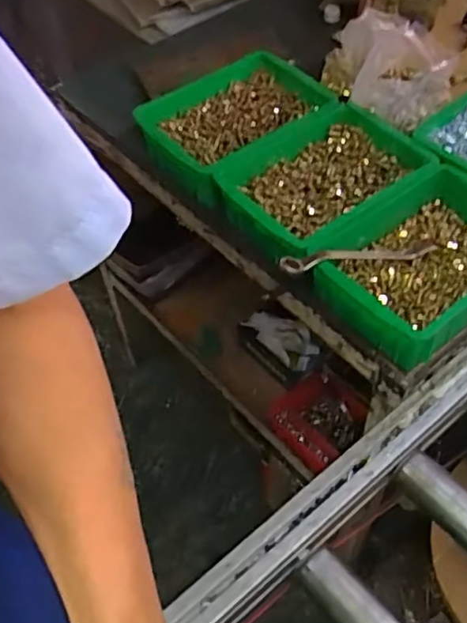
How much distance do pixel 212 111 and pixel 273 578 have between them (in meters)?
0.660

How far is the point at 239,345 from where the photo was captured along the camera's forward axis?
1.197m

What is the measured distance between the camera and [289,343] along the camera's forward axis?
1.141m

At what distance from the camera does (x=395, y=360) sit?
678 millimetres

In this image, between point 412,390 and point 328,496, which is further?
point 412,390

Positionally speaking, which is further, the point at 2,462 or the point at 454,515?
the point at 454,515

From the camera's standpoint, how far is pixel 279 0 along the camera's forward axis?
3.943 ft

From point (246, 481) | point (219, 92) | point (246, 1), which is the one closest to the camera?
point (219, 92)

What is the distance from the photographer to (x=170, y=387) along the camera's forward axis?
5.121 feet

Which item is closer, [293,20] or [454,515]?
[454,515]

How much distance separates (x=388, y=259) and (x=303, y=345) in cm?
42.3

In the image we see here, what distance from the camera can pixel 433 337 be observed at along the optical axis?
24.52 inches

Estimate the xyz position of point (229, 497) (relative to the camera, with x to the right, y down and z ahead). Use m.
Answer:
(-0.009, 0.430, 1.394)

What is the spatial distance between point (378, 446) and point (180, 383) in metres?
0.962

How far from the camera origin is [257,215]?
746mm

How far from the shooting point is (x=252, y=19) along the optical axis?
118.3cm

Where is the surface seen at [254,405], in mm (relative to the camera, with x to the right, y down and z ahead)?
(39, 172, 1109)

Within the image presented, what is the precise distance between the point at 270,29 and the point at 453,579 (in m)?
0.980

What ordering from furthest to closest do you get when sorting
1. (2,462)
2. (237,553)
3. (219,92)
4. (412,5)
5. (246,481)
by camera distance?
(246,481) > (412,5) > (219,92) > (237,553) > (2,462)

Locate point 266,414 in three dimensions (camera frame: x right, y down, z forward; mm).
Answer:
(59, 185, 1087)

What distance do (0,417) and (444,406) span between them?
1.623 feet

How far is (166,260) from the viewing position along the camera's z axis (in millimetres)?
1176

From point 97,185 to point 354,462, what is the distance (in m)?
0.461
